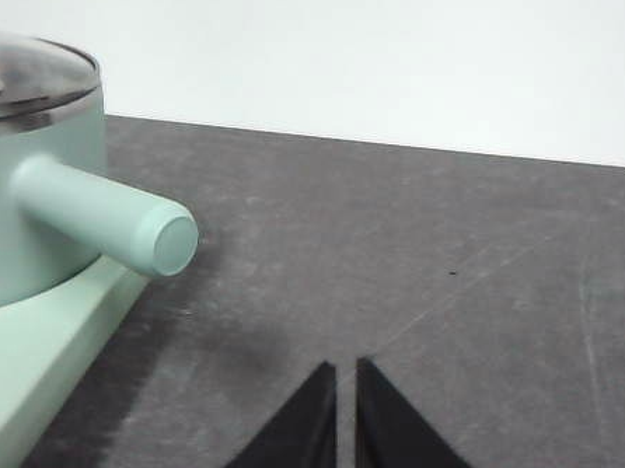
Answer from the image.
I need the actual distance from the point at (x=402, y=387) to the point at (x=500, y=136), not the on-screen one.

approx 44.7 cm

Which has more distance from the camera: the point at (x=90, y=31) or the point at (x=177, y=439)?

The point at (x=90, y=31) is more distant.

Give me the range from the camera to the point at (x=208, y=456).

I'd say 29.9 cm.

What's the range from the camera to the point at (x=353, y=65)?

About 70.1 cm from the camera.

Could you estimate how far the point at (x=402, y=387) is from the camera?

34.9 cm or so.

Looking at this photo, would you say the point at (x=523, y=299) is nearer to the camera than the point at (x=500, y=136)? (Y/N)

Y

